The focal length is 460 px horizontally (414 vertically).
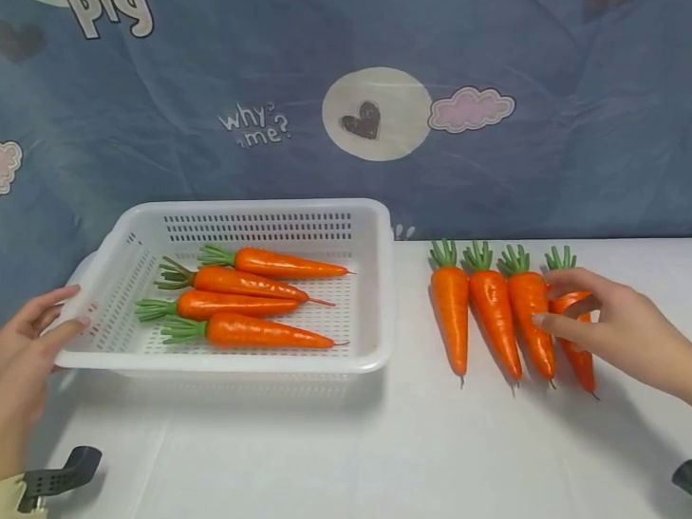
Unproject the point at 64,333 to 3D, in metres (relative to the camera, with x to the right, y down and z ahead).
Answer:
(-0.272, 0.079, 0.430)

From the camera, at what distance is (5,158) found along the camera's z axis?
518 mm

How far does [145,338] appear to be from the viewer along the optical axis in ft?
1.81

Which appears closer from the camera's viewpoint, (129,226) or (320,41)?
(320,41)

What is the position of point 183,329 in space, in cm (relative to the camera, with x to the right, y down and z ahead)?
(-19.3, 9.2, 53.5)

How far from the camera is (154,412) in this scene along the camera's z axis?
49.0cm

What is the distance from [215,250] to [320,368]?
9.86 inches

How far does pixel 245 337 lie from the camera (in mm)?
516

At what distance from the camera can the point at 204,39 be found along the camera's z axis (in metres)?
0.47

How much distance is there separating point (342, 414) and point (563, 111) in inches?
17.46

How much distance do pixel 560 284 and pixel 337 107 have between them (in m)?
0.32

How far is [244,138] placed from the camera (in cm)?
56.8

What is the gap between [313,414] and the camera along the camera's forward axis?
483 mm

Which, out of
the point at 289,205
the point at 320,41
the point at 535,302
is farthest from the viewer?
the point at 289,205

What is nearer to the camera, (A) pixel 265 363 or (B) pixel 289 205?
(A) pixel 265 363

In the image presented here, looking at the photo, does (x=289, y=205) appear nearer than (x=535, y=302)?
No

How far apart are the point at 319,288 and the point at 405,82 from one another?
0.29 m

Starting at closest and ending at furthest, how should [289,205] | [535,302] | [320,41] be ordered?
[320,41], [535,302], [289,205]

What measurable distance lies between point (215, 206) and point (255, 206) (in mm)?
55

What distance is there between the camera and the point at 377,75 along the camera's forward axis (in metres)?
0.48

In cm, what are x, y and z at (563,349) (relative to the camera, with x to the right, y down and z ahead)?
(23.4, 10.8, 51.3)

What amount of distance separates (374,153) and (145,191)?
1.105 feet

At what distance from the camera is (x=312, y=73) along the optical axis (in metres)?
0.49
